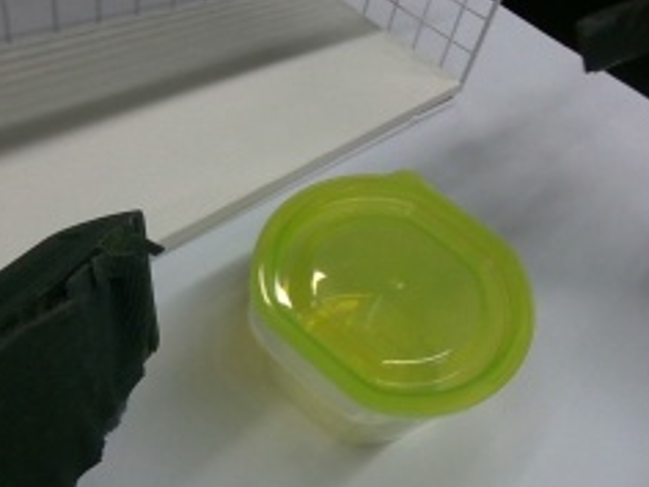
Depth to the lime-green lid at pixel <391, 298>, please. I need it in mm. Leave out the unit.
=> 224
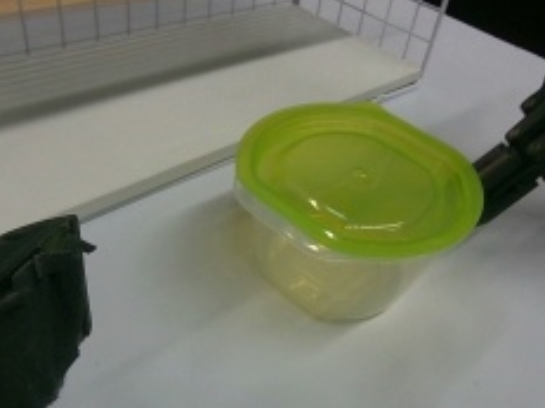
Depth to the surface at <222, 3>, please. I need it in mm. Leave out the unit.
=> 497
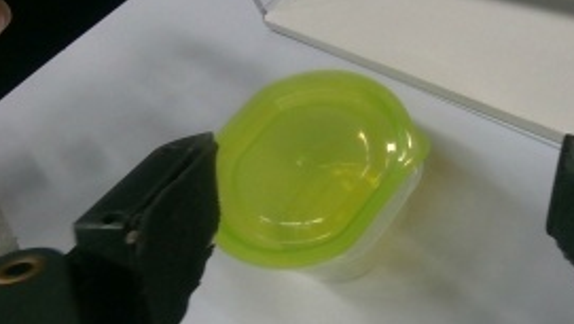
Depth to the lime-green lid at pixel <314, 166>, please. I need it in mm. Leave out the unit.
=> 215
